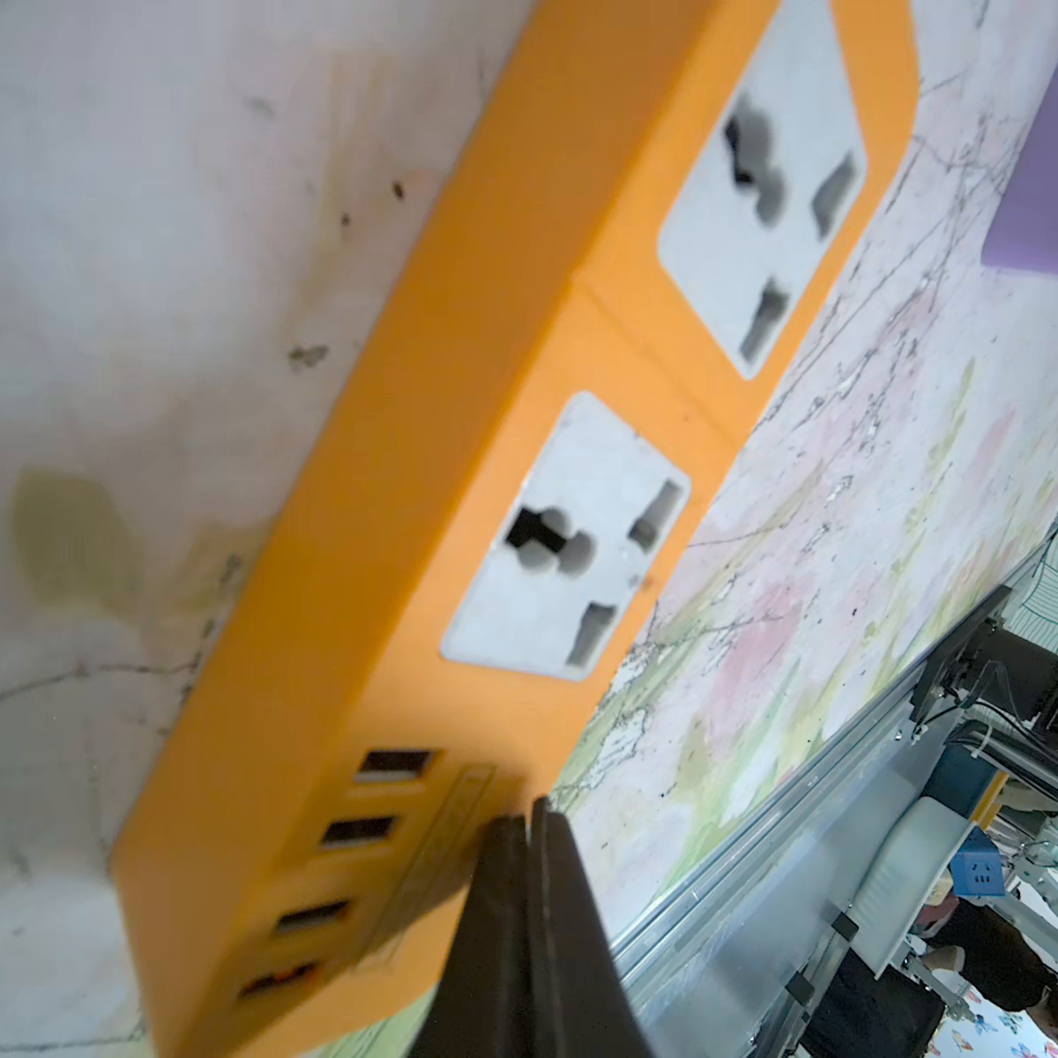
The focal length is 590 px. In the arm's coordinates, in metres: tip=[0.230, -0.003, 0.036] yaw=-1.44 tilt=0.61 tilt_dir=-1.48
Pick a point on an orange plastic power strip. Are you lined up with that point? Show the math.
Orange plastic power strip: at (346, 755)
Going straight down, the gripper lands at: (429, 714)
Error right in the picture ≈ -0.025 m
Error up in the picture ≈ 0.036 m, ignoring height (the point only appears below the landing spot because of the viewpoint)
Picture right, in the arm's axes = (cos(yaw), sin(yaw)) = (cos(-1.44), sin(-1.44)) = (0.130, -0.991)
Picture up, in the arm's axes = (-sin(yaw), cos(yaw)) = (0.991, 0.130)
Move = error right × picture right + error up × picture up = -0.025 × (0.130, -0.991) + 0.036 × (0.991, 0.130) = (0.032, 0.029) m
Goal = tip + move = (0.230, -0.003) + (0.032, 0.029) = (0.262, 0.026) m
Distance to move = √(0.032² + 0.029²) = 0.043 m
Lined up (within 0.02 m)? 0.043 ≥ 0.02, so no
